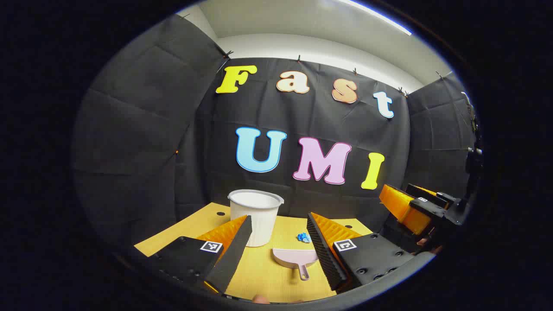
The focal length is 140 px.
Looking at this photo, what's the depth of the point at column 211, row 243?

Depth: 2.6 in.

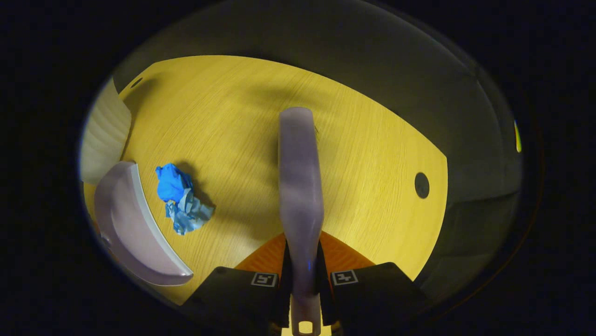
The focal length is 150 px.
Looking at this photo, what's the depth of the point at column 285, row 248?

Depth: 3.9 in.

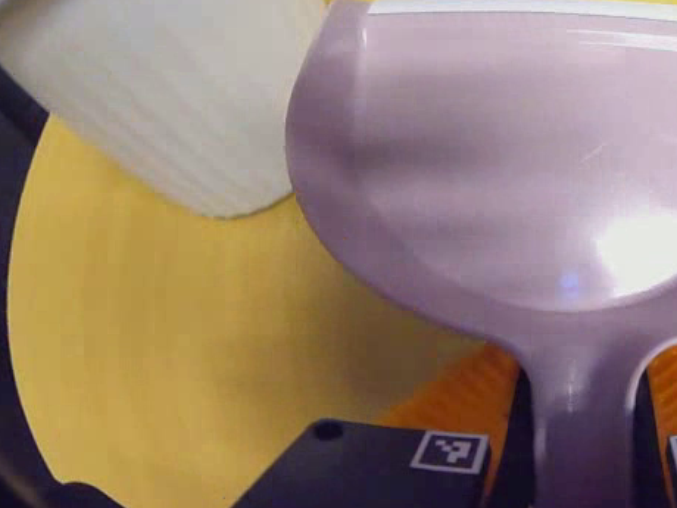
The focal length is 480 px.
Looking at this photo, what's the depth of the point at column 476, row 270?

Depth: 5.5 in.

